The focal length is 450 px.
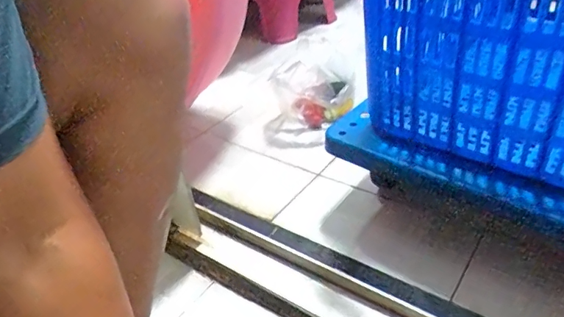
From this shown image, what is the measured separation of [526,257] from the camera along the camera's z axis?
570 mm

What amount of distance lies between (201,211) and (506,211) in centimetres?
43.6

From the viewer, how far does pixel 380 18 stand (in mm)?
524

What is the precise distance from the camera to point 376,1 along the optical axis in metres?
0.514

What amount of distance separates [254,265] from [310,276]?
0.286 feet

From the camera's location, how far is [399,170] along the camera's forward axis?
622mm

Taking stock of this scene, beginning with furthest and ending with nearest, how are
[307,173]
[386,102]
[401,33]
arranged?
[307,173], [386,102], [401,33]

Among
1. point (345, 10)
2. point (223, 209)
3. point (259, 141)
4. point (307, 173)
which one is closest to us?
point (223, 209)

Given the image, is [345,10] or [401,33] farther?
[345,10]

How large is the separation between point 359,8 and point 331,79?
1.785 feet

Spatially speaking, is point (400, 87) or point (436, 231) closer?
point (400, 87)

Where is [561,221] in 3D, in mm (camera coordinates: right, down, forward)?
(320, 72, 518)

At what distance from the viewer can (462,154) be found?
22.56 inches

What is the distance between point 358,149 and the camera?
25.72 inches

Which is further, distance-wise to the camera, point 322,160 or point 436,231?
point 322,160

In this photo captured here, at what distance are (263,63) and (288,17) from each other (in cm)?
19.1

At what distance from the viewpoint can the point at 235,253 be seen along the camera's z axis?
2.237ft

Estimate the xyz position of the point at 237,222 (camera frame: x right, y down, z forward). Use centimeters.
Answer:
(-6.8, 9.9, 70.0)

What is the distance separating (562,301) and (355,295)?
0.849 ft

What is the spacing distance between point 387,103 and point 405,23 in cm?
15.4

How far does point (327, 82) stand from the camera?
90.2 centimetres

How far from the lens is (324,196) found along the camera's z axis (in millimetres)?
826

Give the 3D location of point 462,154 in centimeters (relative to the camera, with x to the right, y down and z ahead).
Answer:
(22.9, -0.6, 57.3)
